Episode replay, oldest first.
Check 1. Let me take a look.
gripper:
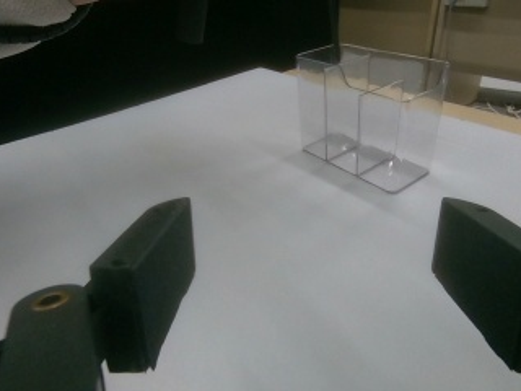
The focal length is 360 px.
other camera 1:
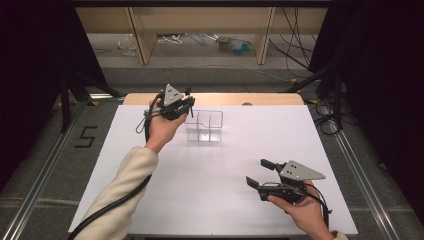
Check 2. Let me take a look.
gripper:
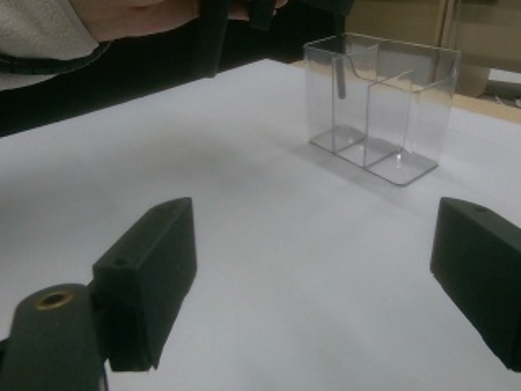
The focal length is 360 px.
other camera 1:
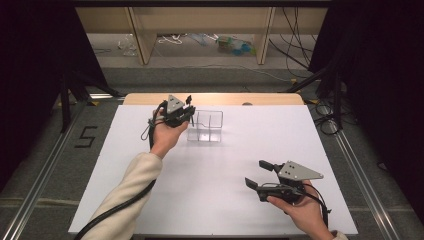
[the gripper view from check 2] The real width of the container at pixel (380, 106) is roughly 13.1 cm.
